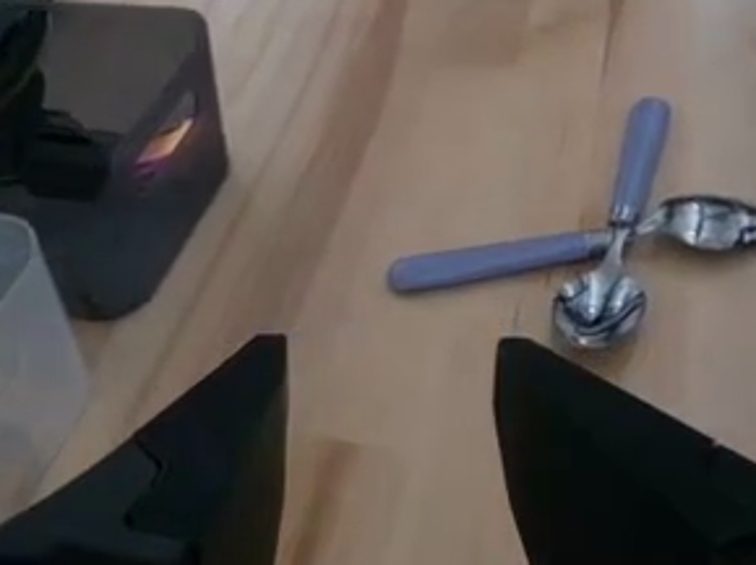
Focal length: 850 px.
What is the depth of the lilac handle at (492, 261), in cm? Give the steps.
Actual size ≈ 9.2 cm
Opposite edges: (388, 278), (602, 245)
Apparent size = √((602 − 388)² + (278 − 245)²) = 217 px
Depth = focal length × actual size ÷ apparent size = 850 × 9.2 ÷ 217 = 36.0 cm
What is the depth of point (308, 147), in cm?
44.5
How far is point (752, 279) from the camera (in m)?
0.340
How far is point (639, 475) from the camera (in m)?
0.069
